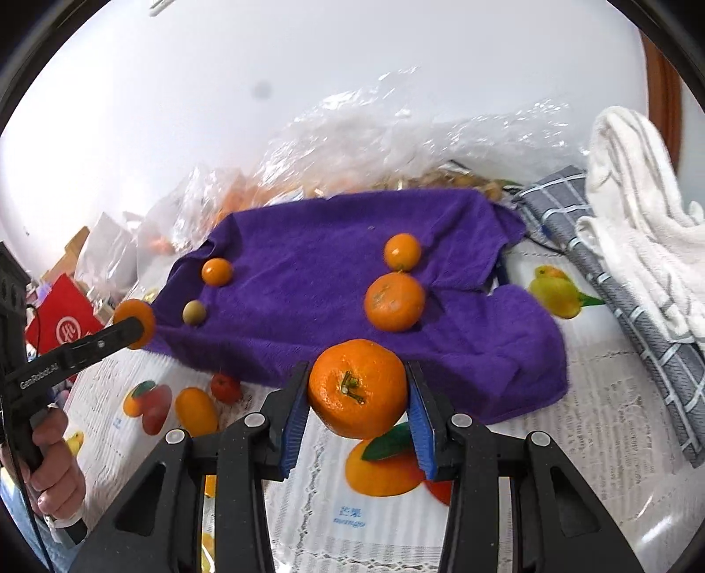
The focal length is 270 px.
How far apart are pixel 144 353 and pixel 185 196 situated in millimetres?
254

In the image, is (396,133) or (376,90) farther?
(396,133)

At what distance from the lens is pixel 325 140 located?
32.0 cm

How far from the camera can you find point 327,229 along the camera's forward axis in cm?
30.4

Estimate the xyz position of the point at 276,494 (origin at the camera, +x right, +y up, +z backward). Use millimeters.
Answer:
(-48, -114, -126)

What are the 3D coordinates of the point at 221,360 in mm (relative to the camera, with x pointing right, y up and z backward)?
(-100, -44, -180)

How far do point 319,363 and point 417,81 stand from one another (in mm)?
301

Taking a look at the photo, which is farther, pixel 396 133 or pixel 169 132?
pixel 169 132

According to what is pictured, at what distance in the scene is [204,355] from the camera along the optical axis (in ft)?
0.611

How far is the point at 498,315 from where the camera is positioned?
14.9cm

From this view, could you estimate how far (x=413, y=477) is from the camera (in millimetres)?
122

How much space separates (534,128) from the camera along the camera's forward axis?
18.6cm

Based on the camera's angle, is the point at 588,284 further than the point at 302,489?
Yes

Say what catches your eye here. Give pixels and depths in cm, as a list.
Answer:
- purple towel (307, 285): 24.3 cm
- large mandarin (395, 300): 17.1 cm
- stemmed mandarin (356, 388): 9.3 cm
- yellowish fruit (194, 313): 23.0 cm
- orange fruit (136, 308): 15.4 cm

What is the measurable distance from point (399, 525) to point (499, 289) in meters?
0.152

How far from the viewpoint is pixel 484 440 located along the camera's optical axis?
66mm

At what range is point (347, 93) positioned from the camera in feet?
0.883

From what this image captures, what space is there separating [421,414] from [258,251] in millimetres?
286
